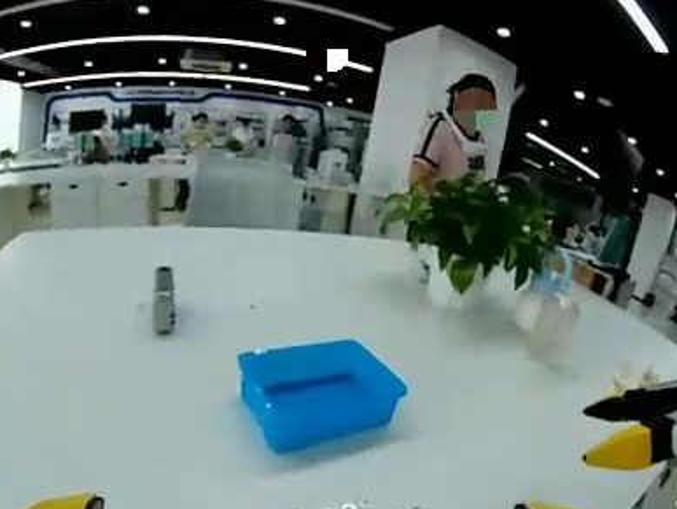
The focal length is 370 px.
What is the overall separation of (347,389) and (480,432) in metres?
0.189

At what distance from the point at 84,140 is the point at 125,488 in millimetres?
5580

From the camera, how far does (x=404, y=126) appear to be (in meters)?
3.396

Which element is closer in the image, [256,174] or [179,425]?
[179,425]

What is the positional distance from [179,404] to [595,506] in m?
0.535

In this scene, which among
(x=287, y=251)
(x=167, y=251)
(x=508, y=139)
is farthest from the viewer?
(x=508, y=139)

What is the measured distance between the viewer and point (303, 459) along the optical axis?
1.084 ft

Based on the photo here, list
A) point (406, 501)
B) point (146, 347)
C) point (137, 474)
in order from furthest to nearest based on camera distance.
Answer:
1. point (146, 347)
2. point (406, 501)
3. point (137, 474)

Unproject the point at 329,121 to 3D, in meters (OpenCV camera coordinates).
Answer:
(-0.111, -2.133, 5.622)

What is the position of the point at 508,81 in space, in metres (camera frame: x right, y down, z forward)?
(1.799, -1.924, 3.350)

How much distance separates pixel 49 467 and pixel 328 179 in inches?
137.81

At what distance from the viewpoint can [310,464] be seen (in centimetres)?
32.5

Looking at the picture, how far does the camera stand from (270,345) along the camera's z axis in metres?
0.529

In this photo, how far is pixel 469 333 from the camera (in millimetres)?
711

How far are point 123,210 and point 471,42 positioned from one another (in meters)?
3.419

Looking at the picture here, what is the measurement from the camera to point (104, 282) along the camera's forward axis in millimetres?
627

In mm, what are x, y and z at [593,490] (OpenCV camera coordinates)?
(346, 282, 321)

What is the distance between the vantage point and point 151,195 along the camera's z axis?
2.489 m

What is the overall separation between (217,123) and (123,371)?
550.7 centimetres

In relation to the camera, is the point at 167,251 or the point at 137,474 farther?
the point at 167,251

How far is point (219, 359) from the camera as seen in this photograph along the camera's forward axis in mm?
471

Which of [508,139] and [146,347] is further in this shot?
[508,139]

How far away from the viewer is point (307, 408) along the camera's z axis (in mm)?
405
